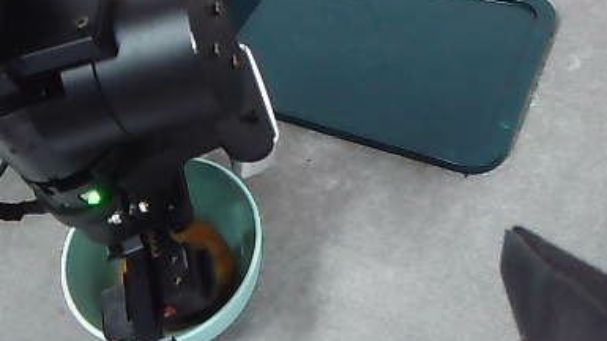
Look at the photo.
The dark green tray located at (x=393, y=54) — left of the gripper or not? no
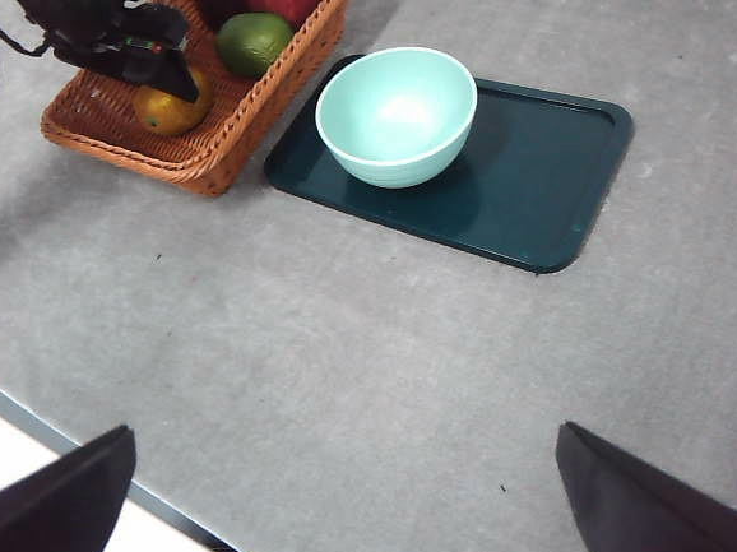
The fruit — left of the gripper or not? yes
